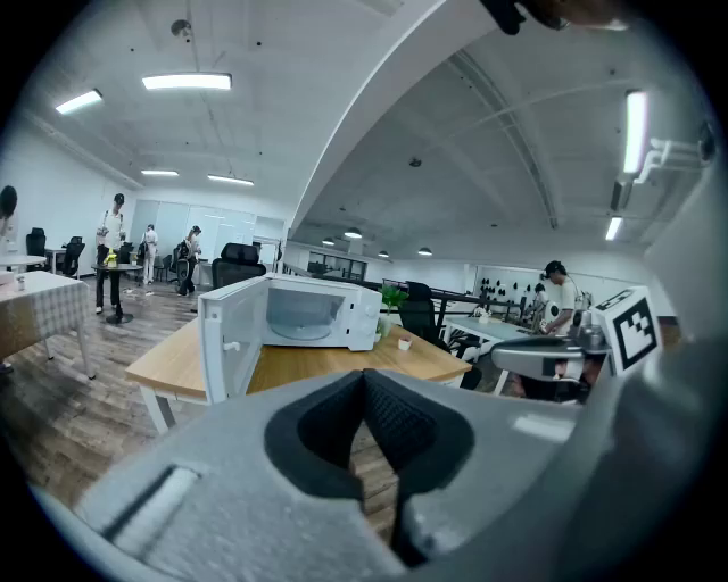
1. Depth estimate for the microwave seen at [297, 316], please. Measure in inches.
31.4 inches
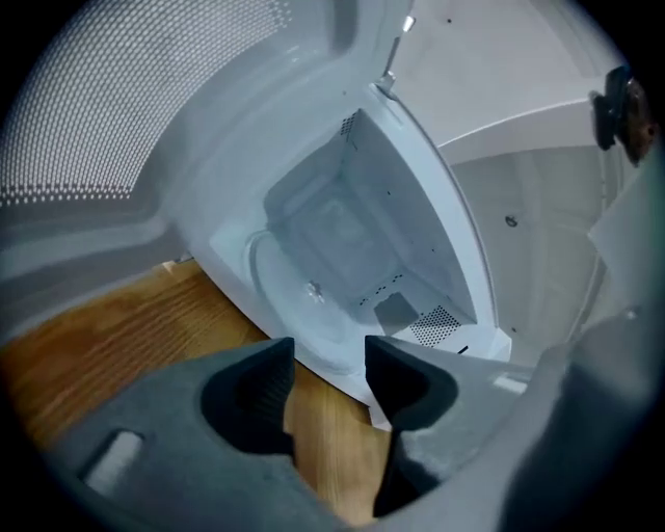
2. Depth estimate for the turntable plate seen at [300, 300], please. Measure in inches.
7.9 inches
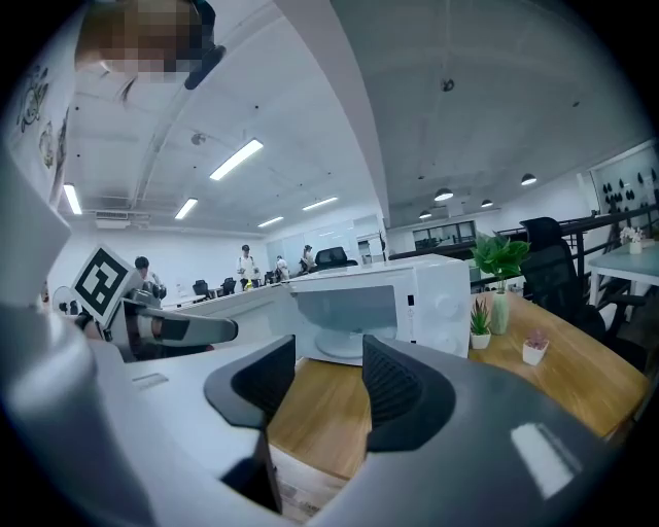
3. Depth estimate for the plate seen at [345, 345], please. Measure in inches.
16.1 inches
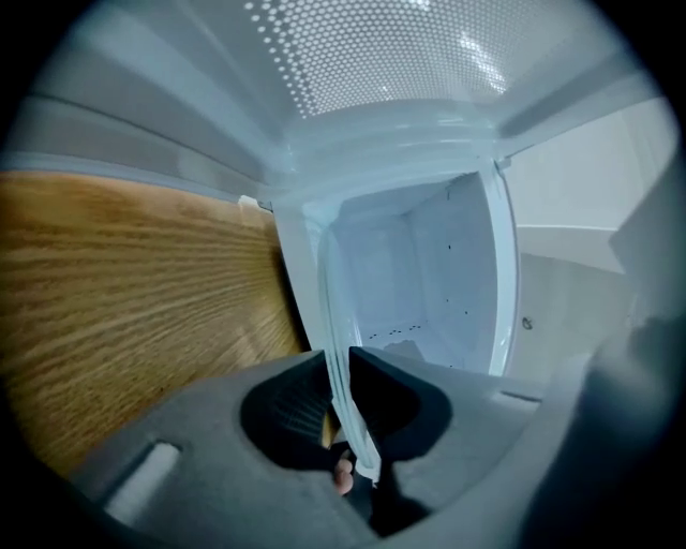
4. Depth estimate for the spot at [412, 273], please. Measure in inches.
14.7 inches
